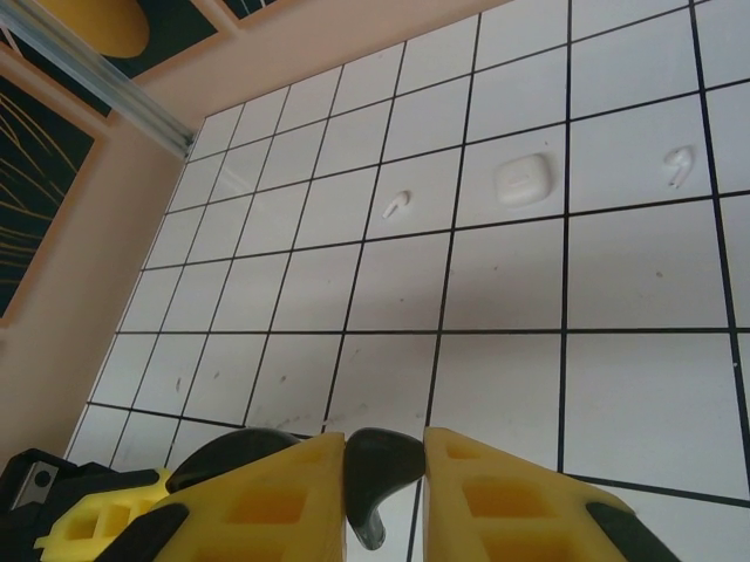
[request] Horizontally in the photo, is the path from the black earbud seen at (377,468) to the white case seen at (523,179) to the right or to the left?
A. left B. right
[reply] B. right
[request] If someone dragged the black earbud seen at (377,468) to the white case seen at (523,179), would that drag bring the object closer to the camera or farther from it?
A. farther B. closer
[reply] A. farther
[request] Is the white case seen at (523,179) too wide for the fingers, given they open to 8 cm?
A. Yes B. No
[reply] B. No
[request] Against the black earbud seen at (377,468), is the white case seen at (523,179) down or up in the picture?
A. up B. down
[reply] A. up
